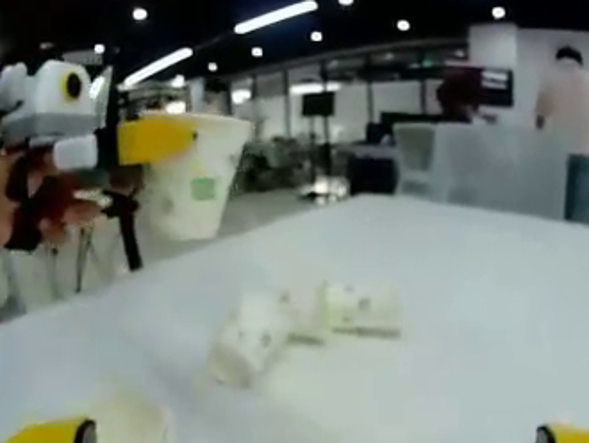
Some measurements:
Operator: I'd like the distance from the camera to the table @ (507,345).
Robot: About 14.6 inches from the camera.
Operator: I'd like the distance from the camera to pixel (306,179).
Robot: About 232.0 inches from the camera.
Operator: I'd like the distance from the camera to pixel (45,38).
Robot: About 145.6 inches from the camera.
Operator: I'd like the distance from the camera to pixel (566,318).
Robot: About 15.9 inches from the camera.
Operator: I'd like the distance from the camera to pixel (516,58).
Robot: About 160.1 inches from the camera.
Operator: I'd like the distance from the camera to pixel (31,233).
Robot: About 10.4 inches from the camera.
